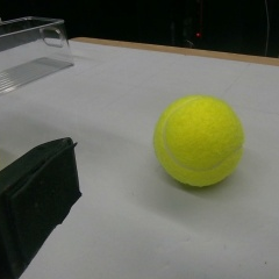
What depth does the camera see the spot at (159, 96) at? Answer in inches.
Somewhere near 12.8 inches.

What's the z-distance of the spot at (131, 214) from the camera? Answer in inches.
Close to 7.1 inches.

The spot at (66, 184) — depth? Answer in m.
0.084 metres from the camera.

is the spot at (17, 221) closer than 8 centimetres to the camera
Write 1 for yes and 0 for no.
1

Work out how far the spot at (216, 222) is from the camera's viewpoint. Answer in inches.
It's 6.5 inches away.

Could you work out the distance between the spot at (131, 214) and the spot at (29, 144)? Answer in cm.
It's about 14.4 centimetres.

